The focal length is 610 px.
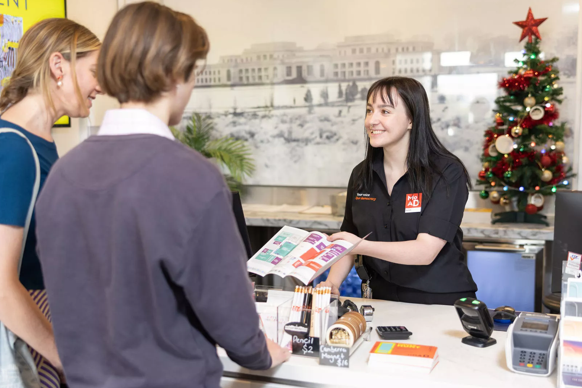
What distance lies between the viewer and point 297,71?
16.0ft

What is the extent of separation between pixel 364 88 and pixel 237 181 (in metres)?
1.27

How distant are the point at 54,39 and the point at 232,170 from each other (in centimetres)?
347

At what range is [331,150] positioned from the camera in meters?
4.83

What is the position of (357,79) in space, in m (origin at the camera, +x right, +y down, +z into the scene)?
(0.51, -0.88, 4.73)

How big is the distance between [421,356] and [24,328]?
952mm

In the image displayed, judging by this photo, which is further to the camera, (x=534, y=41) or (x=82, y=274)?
(x=534, y=41)

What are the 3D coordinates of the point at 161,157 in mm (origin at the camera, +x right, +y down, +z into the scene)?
(-219, -62, 1029)

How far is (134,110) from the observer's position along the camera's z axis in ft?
3.58

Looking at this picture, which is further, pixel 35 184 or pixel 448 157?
pixel 448 157

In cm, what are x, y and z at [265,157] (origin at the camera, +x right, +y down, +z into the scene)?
(-21, -30, 503)

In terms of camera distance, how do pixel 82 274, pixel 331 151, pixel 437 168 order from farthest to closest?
pixel 331 151 > pixel 437 168 > pixel 82 274

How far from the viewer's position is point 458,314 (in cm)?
180

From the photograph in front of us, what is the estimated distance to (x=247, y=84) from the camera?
503 cm

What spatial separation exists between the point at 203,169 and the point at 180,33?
264 millimetres

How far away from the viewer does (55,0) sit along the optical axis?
423 cm

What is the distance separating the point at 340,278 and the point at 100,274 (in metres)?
1.36

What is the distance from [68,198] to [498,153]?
11.5 feet

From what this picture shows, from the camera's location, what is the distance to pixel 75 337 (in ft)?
3.65

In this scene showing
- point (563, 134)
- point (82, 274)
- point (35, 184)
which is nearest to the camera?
point (82, 274)

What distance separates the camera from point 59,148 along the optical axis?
4.46 meters

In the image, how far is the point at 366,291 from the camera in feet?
7.77

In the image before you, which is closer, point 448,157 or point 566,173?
point 448,157
